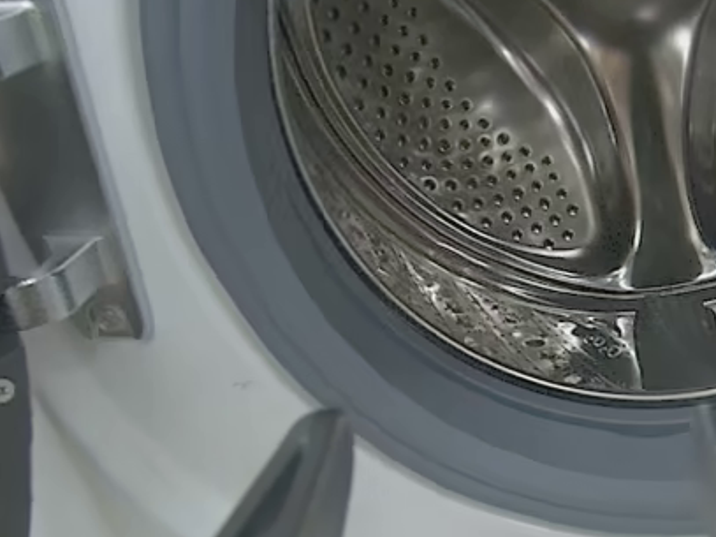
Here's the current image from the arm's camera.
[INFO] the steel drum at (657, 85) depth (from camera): 25in
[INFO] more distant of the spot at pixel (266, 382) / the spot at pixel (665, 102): The spot at pixel (665, 102)
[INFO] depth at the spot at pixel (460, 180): 28in
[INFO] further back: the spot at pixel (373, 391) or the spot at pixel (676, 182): The spot at pixel (676, 182)
